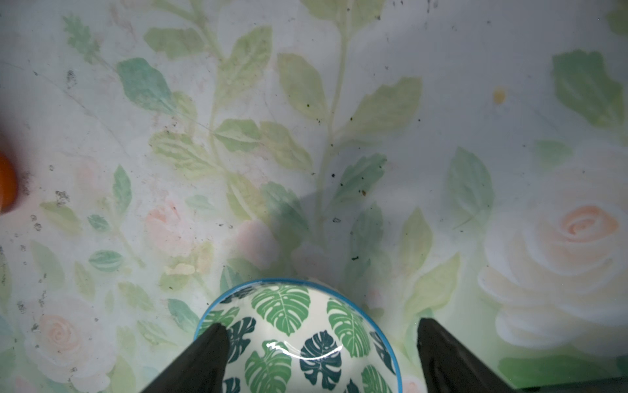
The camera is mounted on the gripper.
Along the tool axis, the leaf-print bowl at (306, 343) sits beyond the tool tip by 2 in.
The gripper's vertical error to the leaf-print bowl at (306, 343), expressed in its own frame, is 3 in down.
